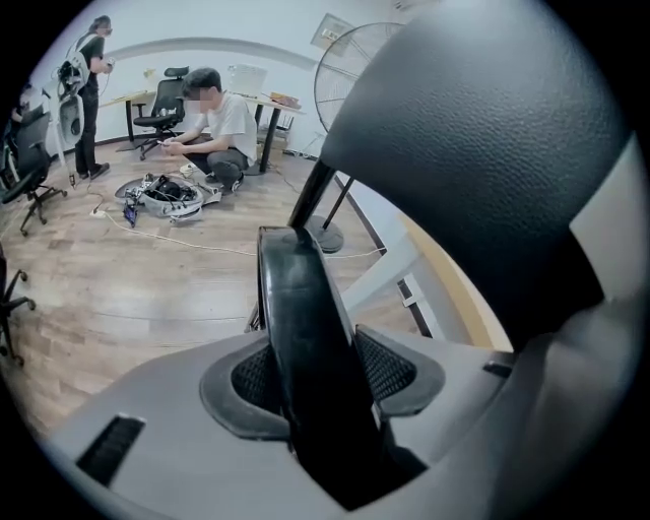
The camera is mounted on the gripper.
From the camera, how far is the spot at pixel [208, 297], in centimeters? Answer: 65.2 cm.
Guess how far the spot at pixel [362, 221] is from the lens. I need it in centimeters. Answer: 166.5 cm.
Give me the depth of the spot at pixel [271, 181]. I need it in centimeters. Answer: 135.3 cm.
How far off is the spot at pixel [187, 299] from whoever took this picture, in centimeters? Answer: 59.4 cm.
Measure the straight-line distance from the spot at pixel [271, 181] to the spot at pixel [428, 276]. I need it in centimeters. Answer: 151.9 cm.
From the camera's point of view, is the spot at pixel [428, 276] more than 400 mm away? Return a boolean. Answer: False
